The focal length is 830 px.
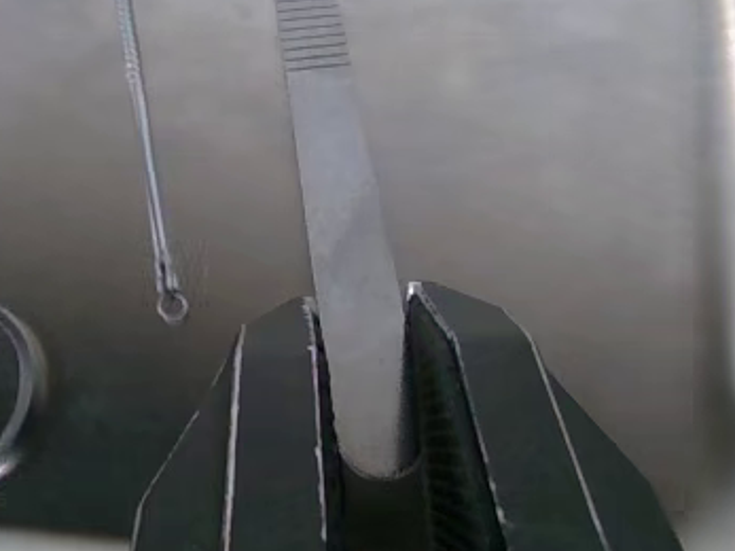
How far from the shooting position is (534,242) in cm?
11.8

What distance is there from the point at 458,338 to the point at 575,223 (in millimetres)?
46

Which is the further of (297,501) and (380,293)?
(380,293)

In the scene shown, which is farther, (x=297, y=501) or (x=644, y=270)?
(x=644, y=270)

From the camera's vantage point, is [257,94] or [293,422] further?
[257,94]

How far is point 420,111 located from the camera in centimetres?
12.7

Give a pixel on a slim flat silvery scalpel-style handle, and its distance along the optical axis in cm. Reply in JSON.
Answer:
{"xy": [323, 128], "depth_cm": 10.6}

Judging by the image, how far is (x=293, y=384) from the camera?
75mm

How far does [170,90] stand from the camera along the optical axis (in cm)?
13.0

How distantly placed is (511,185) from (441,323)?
0.146ft

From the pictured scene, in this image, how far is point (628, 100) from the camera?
128 mm

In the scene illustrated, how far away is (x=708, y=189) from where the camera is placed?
0.396ft

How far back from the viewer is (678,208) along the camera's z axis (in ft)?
0.393

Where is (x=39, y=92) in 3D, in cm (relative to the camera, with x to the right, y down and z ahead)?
(-5.4, -3.0, 13.2)

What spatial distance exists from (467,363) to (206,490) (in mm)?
26

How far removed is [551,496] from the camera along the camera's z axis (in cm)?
6.6

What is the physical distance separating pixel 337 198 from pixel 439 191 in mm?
25

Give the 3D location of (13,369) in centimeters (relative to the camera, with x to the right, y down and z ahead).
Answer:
(-4.8, 1.3, 11.0)
